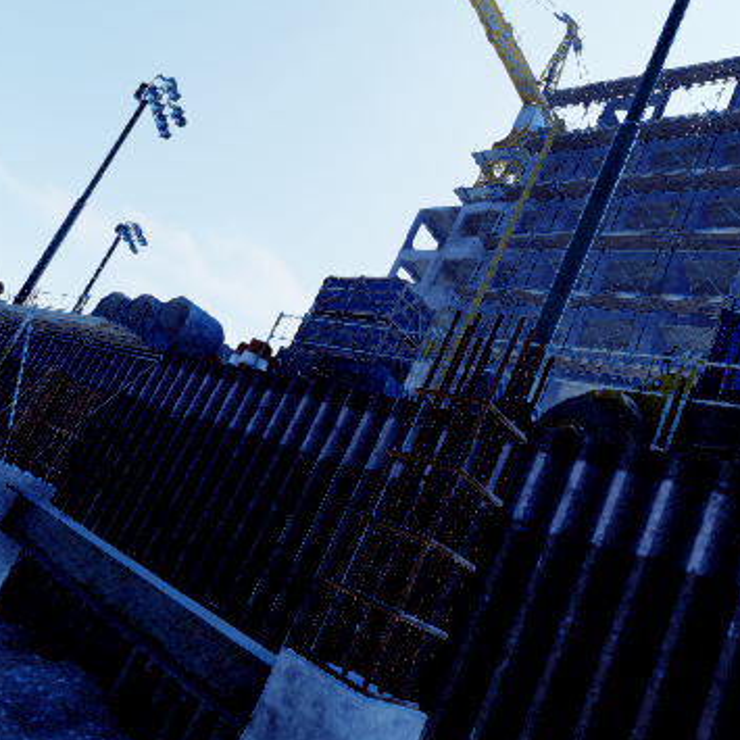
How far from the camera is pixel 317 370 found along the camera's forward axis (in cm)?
1311

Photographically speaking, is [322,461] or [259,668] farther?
[322,461]

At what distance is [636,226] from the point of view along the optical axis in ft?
141

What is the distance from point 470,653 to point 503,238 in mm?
36658

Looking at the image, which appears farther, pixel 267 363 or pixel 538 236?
pixel 538 236

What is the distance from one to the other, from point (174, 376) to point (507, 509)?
863cm

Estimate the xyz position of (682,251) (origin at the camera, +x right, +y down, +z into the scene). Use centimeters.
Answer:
(1670, -624, 3670)

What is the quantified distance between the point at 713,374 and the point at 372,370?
5.84 metres

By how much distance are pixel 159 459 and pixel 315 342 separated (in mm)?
3902

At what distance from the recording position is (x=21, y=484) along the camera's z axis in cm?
662

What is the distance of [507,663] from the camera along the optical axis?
23.6 feet

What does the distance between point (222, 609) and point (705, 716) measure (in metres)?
6.68

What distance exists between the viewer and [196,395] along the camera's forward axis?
1325cm

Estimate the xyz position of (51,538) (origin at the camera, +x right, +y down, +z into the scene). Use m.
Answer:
(-2.88, 1.53, 5.84)

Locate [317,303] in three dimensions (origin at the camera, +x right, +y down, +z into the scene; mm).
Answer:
(-1105, -1351, 13995)

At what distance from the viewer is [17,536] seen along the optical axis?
240 inches

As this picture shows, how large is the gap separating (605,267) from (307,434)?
32.7 metres

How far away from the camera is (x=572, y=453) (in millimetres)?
8194

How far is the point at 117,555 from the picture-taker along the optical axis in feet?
16.9

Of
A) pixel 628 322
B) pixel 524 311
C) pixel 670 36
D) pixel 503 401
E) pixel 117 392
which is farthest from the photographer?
pixel 524 311

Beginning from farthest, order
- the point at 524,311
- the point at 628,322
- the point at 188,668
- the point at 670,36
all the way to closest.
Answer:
1. the point at 524,311
2. the point at 628,322
3. the point at 670,36
4. the point at 188,668

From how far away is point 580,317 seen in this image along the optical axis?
3851 cm

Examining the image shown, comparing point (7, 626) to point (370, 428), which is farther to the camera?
point (7, 626)
